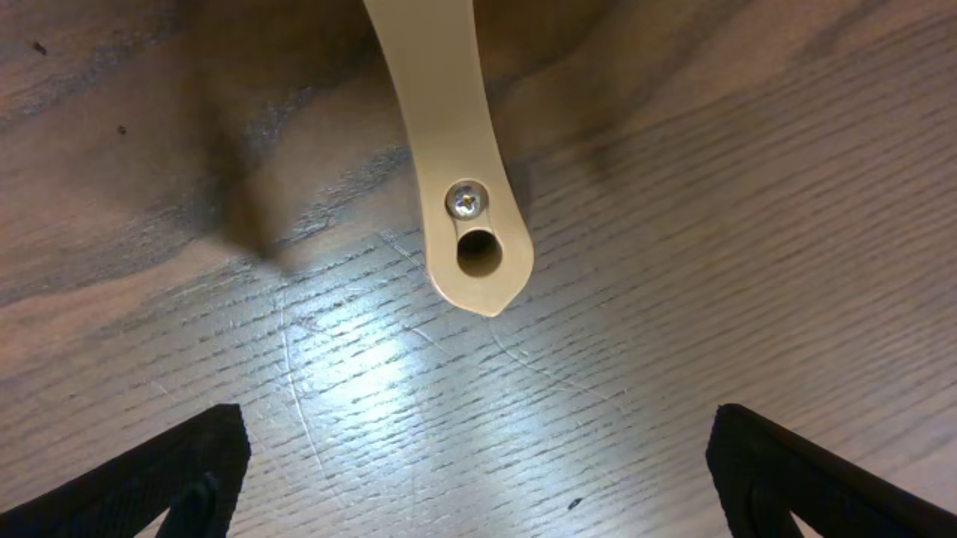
The gripper-frame move from the fingertips to the beige tool handle is 0 cm to the right, 3 cm up and 3 cm forward.
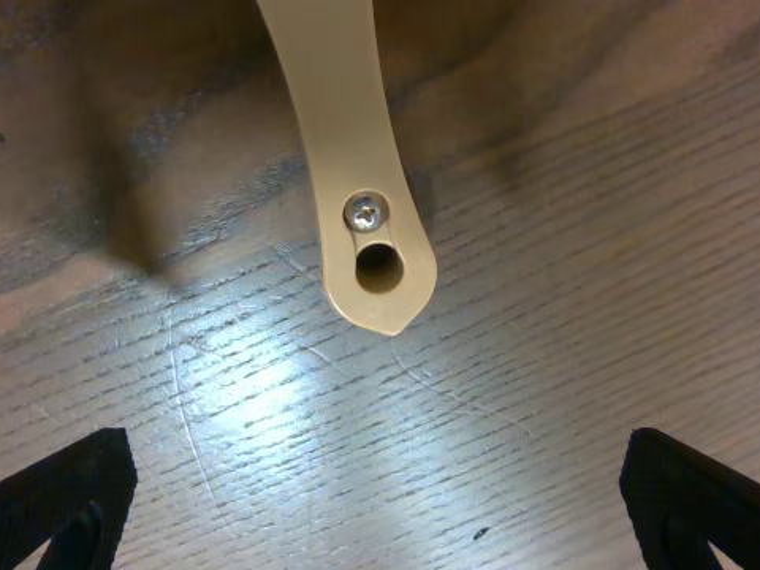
The gripper-frame move from the fingertips to the beige tool handle is 0 cm to the right, 3 cm up and 3 cm forward.
